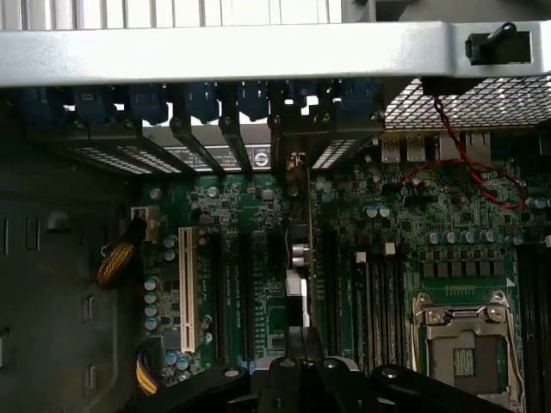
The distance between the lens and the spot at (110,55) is 9.9 centimeters.
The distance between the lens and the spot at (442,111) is 13.7 centimeters.
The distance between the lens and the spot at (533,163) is 25.3 centimeters.
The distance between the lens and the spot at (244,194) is 25.0 centimeters.
